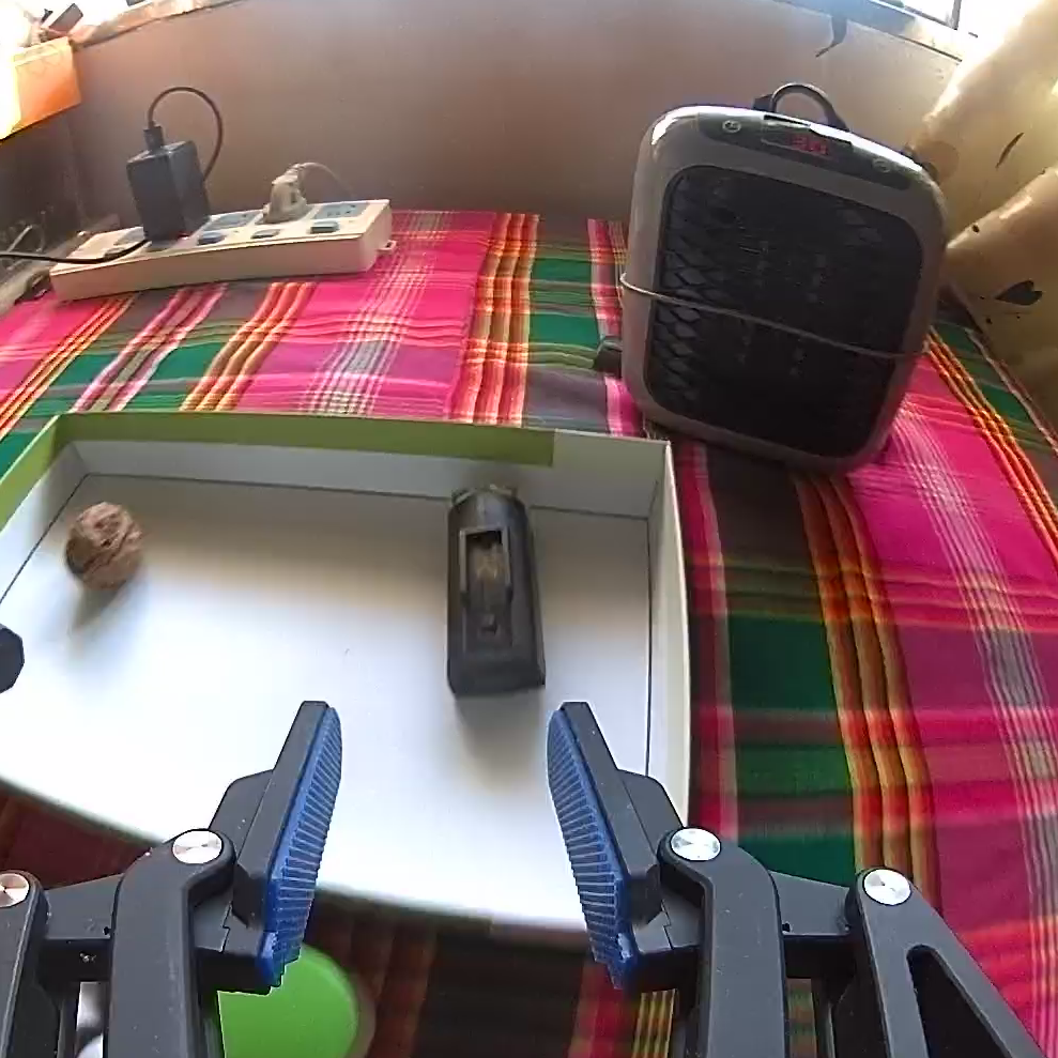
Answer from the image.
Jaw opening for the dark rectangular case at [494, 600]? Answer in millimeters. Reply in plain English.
Width-wise, the dark rectangular case at [494, 600] comes in at 25 millimeters.

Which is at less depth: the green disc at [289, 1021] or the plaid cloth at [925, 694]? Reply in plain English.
Comparing how far the green disc at [289, 1021] and the plaid cloth at [925, 694] are from the camera, the nearer is the green disc.

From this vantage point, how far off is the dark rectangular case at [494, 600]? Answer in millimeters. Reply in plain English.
The camera sees the dark rectangular case at [494, 600] at a depth of 179 millimeters.

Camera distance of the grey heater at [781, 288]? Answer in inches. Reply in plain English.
Seen from the camera, the grey heater at [781, 288] lies at a depth of 7.4 inches.

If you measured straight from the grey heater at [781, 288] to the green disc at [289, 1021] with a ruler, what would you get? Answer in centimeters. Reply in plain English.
Straight-line distance, the grey heater at [781, 288] to the green disc at [289, 1021]: 24.7 centimeters.

